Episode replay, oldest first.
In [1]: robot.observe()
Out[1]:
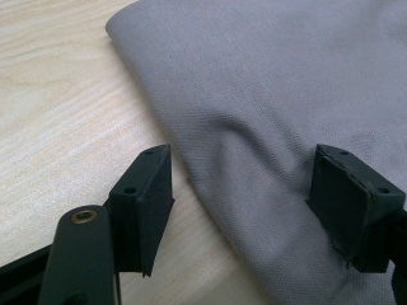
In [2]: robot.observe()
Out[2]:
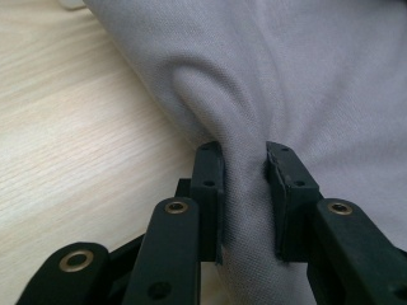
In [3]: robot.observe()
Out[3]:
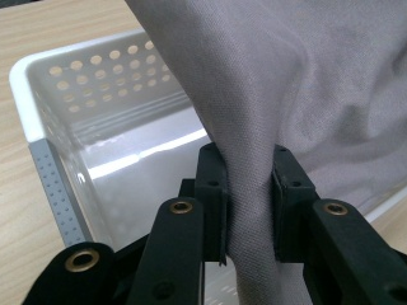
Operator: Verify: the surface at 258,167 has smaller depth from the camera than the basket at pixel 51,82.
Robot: Yes.
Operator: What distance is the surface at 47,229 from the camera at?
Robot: 9.0 inches.
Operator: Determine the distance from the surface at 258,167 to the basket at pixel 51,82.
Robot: 7.6 inches.
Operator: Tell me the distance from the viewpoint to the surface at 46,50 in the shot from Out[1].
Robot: 5.5 inches.
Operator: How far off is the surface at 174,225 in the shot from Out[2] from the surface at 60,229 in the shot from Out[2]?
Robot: 3.1 inches.
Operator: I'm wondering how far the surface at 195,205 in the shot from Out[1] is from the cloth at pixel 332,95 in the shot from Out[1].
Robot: 3.2 inches.
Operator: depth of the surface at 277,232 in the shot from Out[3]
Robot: 3.2 inches.
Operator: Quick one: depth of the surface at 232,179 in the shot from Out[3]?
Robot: 3.5 inches.
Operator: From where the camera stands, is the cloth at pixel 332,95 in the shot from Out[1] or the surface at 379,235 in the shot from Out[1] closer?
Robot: The surface at 379,235 in the shot from Out[1].
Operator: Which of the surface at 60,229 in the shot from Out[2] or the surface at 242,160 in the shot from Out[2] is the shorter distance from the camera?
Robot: The surface at 242,160 in the shot from Out[2].
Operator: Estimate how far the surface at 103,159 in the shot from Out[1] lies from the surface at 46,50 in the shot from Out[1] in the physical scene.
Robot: 2.7 inches.
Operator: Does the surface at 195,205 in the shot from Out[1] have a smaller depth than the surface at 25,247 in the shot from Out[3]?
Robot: Yes.
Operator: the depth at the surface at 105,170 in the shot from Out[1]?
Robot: 4.5 inches.
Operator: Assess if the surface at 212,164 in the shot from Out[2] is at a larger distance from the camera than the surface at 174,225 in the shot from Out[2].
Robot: Yes.
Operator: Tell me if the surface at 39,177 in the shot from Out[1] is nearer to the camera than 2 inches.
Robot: No.
